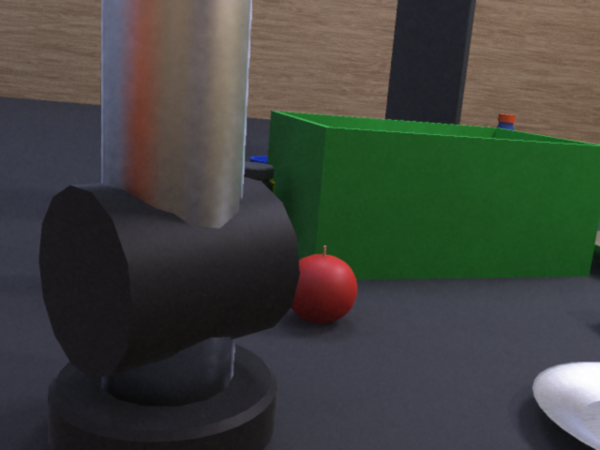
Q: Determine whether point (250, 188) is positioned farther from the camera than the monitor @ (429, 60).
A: No
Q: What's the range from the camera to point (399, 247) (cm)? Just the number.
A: 72.5
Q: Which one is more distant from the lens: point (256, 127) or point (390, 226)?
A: point (256, 127)
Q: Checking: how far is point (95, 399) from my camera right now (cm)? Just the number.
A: 35.2
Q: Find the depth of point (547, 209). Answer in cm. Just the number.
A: 76.8
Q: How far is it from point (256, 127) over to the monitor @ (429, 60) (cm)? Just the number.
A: 161.3
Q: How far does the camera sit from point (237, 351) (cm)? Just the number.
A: 42.7
